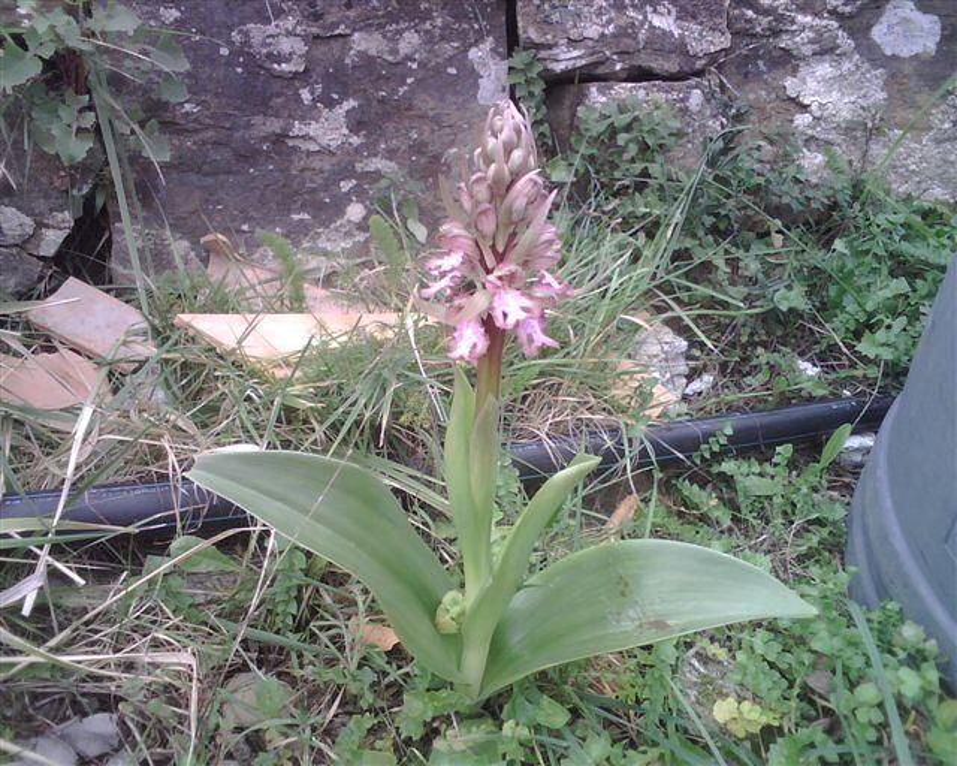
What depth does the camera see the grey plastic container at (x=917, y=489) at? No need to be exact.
Roughly 31 in from the viewpoint.

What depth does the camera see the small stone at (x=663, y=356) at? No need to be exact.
Roughly 42 in from the viewpoint.

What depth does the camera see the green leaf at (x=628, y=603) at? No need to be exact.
Roughly 29 in from the viewpoint.

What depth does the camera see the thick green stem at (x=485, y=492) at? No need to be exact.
Roughly 28 in from the viewpoint.

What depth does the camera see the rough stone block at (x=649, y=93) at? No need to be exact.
Roughly 45 in from the viewpoint.

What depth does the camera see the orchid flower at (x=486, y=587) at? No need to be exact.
Roughly 28 in from the viewpoint.

